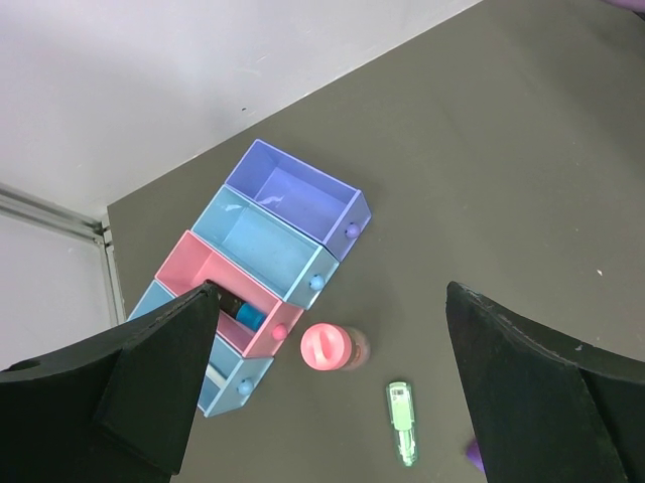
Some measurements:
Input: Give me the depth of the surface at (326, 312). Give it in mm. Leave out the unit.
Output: 493
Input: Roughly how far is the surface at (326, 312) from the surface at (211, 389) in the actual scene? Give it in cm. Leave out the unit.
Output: 16.6
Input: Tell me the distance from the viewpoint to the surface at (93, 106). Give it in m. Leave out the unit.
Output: 0.490
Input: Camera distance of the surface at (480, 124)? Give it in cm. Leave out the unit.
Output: 50.4
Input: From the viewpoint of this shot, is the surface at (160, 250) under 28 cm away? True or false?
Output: False.
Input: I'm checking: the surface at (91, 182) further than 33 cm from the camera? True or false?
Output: True.
